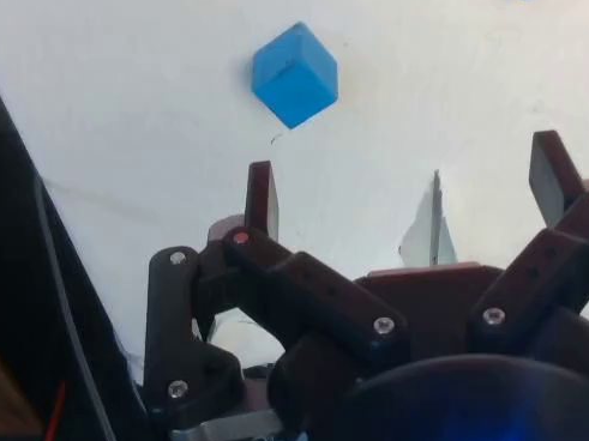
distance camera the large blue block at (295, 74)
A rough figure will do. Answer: approximately 55cm
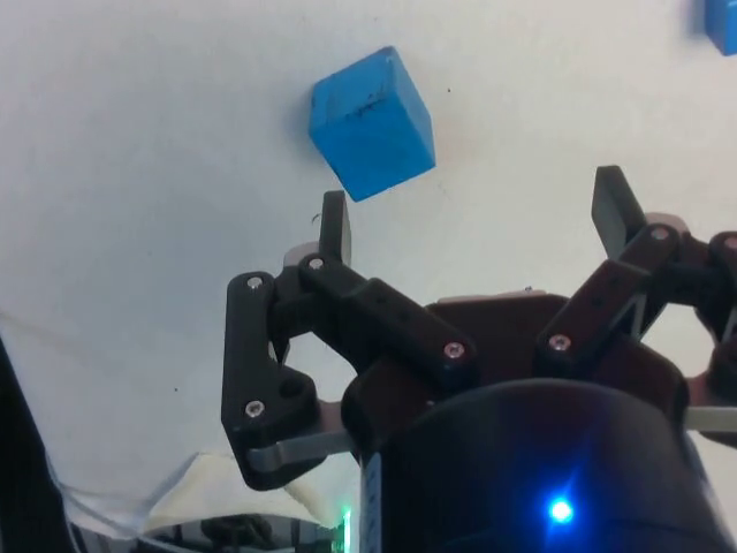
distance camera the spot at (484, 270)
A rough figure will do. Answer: approximately 48cm
